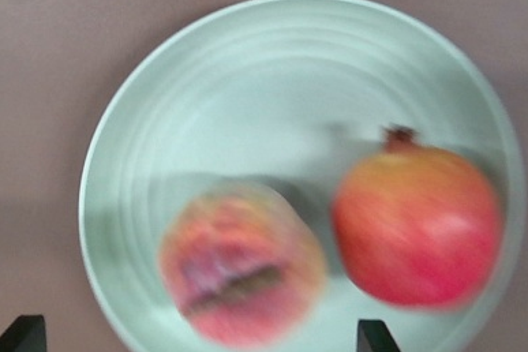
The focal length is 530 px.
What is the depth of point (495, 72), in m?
0.28
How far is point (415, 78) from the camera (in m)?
0.27
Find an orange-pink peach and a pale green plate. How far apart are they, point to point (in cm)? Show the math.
Orange-pink peach: at (243, 265), depth ≈ 22.7 cm
Pale green plate: at (210, 108), depth ≈ 27.6 cm
Difference in the image plane ≈ 7.2 cm
Depth difference = 27.6 − 22.7 = 4.9 cm
Total distance = √(difference in the image plane² + depth difference²) = √(7.2² + 4.9²) = 8.7 cm
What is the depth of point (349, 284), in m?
0.30
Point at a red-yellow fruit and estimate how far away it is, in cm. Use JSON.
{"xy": [416, 224], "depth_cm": 22.4}
